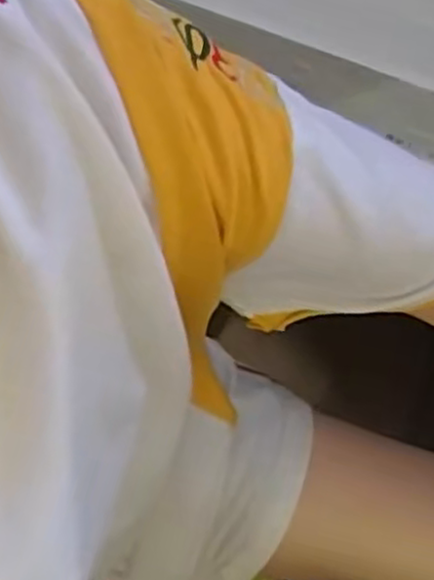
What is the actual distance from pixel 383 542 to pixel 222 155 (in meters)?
0.42

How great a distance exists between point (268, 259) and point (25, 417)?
0.341 ft

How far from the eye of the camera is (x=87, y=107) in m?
0.21

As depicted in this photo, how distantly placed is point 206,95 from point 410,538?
439 millimetres

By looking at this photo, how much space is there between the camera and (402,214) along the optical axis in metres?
0.28

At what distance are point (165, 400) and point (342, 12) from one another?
29.5 cm

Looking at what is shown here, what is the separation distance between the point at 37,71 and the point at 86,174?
0.108ft

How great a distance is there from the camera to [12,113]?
20.1cm

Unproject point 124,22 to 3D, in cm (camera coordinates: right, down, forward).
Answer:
(-2.8, -8.2, 22.1)

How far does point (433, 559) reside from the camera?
22.01 inches

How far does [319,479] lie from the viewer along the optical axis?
58.7 cm

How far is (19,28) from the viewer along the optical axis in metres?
0.20

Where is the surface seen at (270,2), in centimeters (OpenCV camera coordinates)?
(3.9, -20.8, 51.3)

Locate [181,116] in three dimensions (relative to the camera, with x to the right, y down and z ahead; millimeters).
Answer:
(-11, -58, 239)

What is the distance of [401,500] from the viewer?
0.57m

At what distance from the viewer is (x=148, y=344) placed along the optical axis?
283 millimetres

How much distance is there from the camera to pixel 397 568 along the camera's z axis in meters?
0.57

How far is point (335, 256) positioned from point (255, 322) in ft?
0.35
